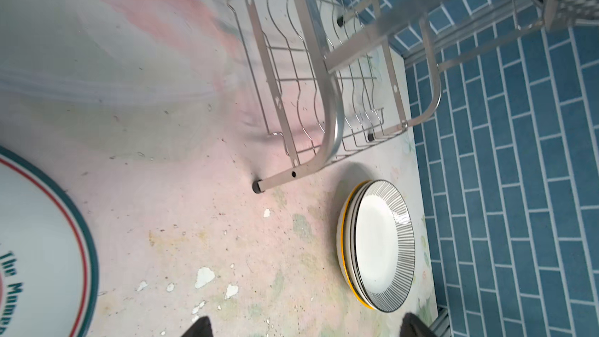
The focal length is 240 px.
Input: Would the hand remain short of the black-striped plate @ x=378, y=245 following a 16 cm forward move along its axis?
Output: yep
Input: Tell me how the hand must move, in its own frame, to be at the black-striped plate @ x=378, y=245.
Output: 13.2 cm to the right, 20.8 cm down, 28.0 cm forward
